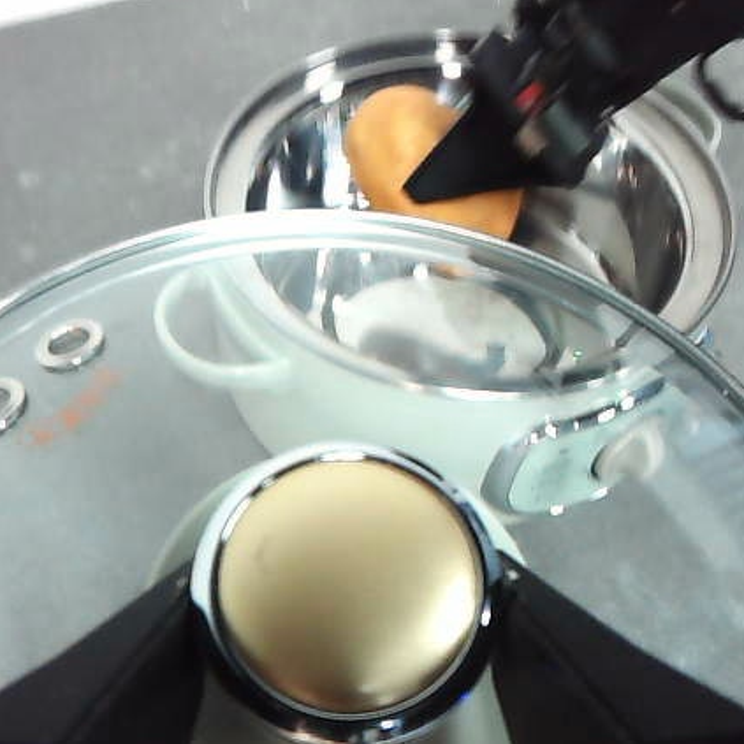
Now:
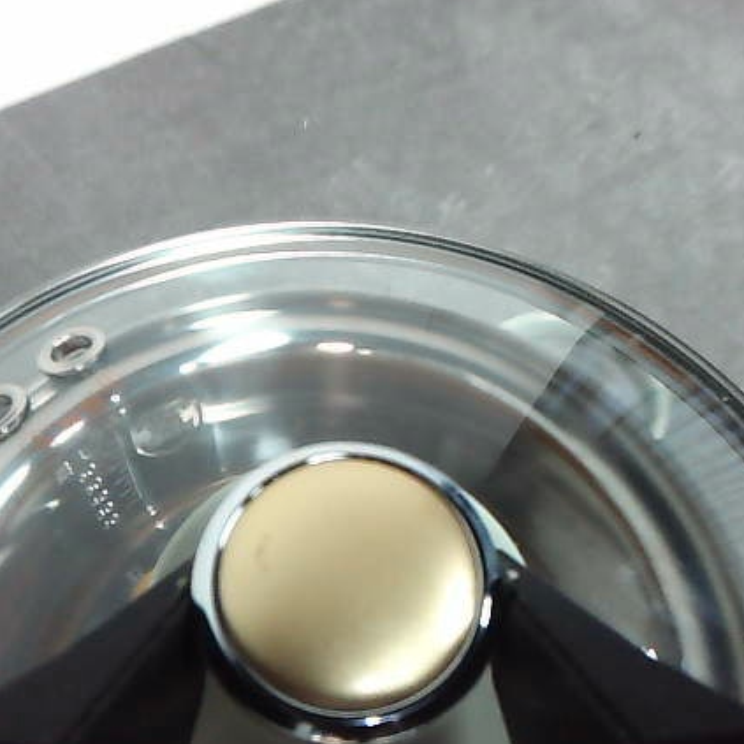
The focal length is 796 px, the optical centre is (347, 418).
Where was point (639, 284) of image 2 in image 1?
[740, 143]
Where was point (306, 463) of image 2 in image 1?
moved
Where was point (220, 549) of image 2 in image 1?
moved
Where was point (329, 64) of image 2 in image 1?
out of view
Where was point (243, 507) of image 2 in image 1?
moved
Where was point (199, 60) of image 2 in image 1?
out of view
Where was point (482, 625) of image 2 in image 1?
moved
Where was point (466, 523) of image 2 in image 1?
moved
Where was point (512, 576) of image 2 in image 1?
on the gripper
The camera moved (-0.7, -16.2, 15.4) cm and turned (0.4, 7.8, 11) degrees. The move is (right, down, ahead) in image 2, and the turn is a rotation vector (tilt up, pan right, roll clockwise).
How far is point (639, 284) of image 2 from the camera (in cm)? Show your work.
In image 1: (740, 143)
Lens distortion: small
Without the rotation = (740, 143) rotated by (-0.4, -7.8, -11) degrees = (558, 107)
Parallax in y = 107 - 284 = -177 px
Pixels from centre = 107 - 418 = -311 px
Depth = (focal length * move down - pixels from centre * move ahead) / parallax = (796 * (-16.2) - (-311) * 15.4) / (-177) = (-12895.2 - (-4789.4)) / (-177) = -8105.8 / (-177) = 45.8 cm
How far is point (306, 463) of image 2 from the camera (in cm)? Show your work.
In image 1: it moved, so can't triangulate
Depth ≈ 11.9 cm
